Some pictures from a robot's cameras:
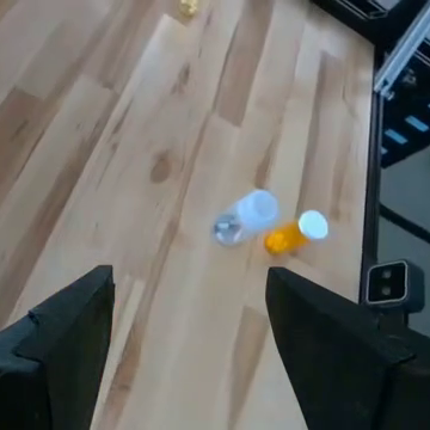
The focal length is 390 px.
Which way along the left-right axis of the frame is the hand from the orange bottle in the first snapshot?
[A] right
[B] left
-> B
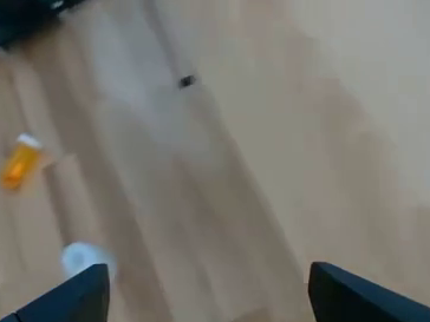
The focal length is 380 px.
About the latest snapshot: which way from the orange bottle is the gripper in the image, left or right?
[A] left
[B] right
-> B
